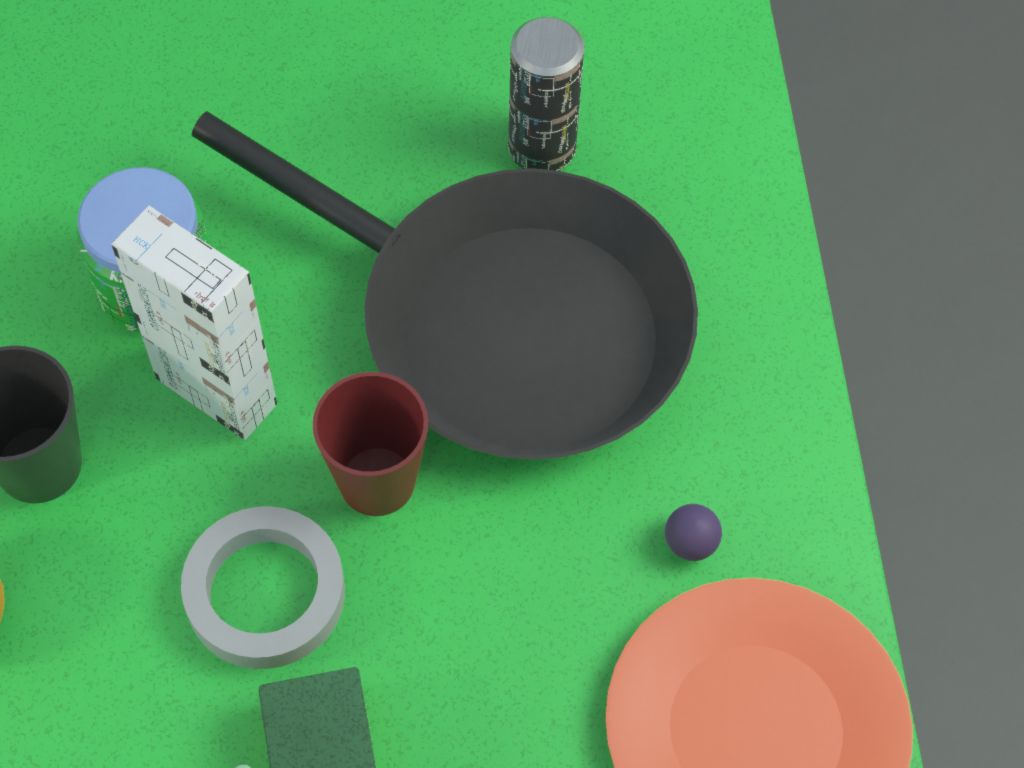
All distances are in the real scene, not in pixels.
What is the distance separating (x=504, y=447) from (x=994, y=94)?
128.1 centimetres

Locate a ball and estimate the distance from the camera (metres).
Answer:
[693,532], 1.276 metres

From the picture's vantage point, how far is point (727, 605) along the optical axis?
127.8 cm

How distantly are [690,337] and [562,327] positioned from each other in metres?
0.102

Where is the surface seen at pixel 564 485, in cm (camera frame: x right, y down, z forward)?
(3.7, 7.2, 133.2)

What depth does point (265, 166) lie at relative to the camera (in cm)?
137.7

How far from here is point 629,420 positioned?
1.325 m

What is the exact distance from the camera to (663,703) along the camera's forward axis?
125.3 centimetres

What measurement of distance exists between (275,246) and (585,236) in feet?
0.771

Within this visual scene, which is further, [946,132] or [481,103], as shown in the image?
[946,132]

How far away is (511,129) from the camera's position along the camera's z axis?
142.3cm

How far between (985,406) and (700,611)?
1.001 m

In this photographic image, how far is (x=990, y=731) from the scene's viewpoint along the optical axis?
1996 millimetres

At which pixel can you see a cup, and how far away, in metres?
(32, 422), 1.335 metres

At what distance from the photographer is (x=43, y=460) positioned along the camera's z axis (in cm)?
124.8

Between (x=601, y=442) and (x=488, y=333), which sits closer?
(x=601, y=442)

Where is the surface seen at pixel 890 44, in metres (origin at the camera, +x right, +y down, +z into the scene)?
(0.487, -0.437, 2.411)

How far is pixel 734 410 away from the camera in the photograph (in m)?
1.361

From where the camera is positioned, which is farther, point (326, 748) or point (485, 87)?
point (485, 87)
